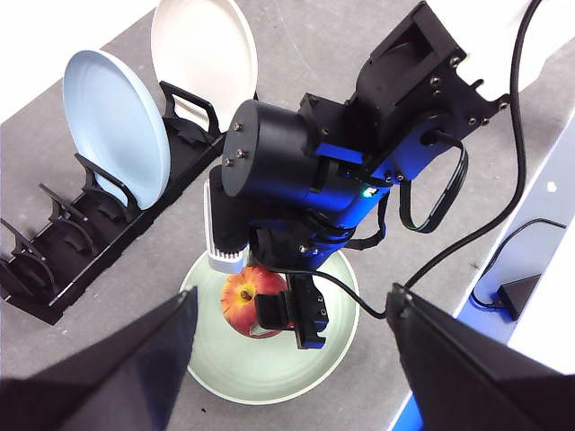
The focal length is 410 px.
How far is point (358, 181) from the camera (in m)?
0.240
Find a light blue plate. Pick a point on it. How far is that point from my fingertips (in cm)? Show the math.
Where the fingertips would meet: pixel (293, 298), depth ≈ 13.3 cm
Light blue plate: pixel (118, 127), depth ≈ 52.8 cm
Forward = object depth − fingertip depth = 52.8 − 13.3 = 39.5 cm
Right of the fingertips ≈ -22.7 cm
Down from the fingertips ≈ -14.2 cm
Straight-line distance = √(forward² + right² + down²) = √(39.5² + (-22.7)² + (-14.2)²) = 47.7 cm
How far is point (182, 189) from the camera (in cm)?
56.6
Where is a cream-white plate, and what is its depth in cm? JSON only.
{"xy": [204, 55], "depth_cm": 58.6}
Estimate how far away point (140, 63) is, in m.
0.741
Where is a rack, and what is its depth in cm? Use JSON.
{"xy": [53, 260], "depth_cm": 52.4}
